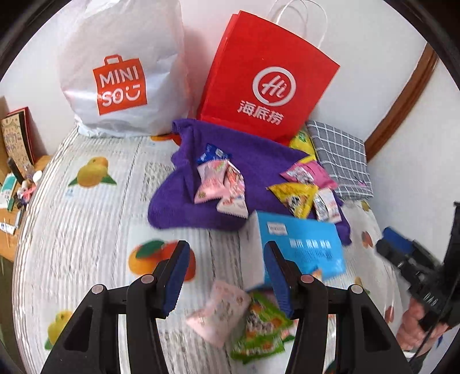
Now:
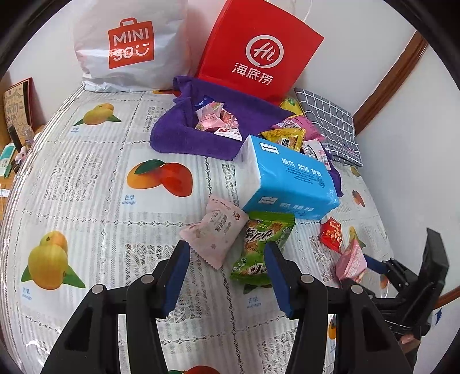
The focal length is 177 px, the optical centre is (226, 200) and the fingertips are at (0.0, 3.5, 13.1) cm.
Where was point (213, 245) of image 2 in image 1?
[217, 332]
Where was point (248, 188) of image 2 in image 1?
[252, 274]
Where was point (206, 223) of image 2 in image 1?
[210, 314]
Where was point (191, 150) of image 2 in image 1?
[193, 225]
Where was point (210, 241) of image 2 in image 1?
[214, 329]
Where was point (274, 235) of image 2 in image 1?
[272, 331]
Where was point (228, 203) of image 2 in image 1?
[231, 287]
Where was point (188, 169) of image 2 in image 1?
[191, 248]
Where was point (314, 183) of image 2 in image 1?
[322, 260]
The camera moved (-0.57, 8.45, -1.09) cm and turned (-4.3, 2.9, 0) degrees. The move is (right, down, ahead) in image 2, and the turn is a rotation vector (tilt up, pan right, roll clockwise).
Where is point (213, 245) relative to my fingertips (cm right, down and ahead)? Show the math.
In image 1: (217, 332)
Lens distortion: too large to triangulate
Depth ~ 17.2 cm
Right of the camera ~ -1.3 cm
Down from the camera ~ 4.6 cm
Offset = (right, down, depth) - fingertips = (-1.3, 4.6, 17.2) - (0.0, 3.5, 13.1) = (-1.3, 1.1, 4.1) cm
Between the fingers? no
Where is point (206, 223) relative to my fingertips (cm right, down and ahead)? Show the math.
In image 1: (210, 314)
Lens distortion: too large to triangulate
Depth ~ 17.6 cm
Right of the camera = (x - centre x) * depth / focal length = (206 - 226) * 17.6 / 177 = -2.0 cm
Down from the camera = (y - centre y) * depth / focal length = (223 - 200) * 17.6 / 177 = 2.3 cm
Offset = (right, down, depth) - fingertips = (-2.0, 2.3, 17.6) - (0.0, 3.5, 13.1) = (-2.0, -1.2, 4.5) cm
Between the fingers? no
